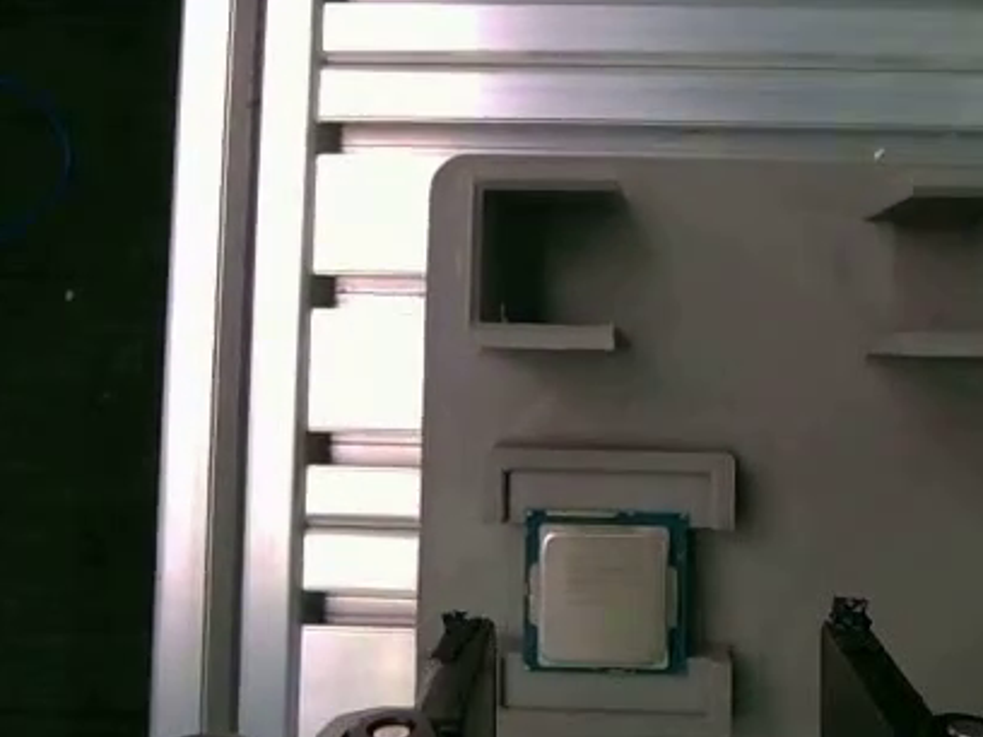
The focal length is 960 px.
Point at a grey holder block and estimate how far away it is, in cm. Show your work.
Pixel: (533, 478)
Edges: (492, 484), (733, 490)
Apparent size = √((733 - 492)² + (490 - 484)²) = 241 px
Physical size ≈ 5.6 cm
Distance = focal length × physical size / apparent size = 960 × 5.6 / 241 = 22.3 cm
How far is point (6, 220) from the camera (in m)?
1.129
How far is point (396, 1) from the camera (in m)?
0.251
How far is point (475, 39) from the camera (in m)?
0.248
